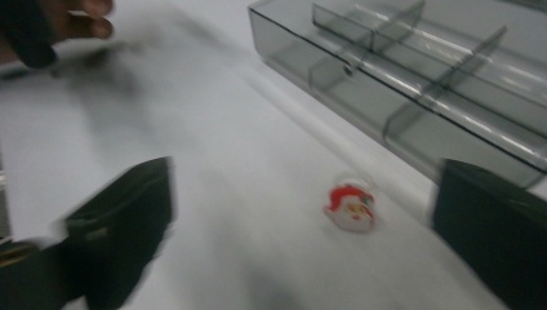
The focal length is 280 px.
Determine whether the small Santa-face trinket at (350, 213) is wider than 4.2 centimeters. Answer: no
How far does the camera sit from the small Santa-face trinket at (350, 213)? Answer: 0.128 meters from the camera.
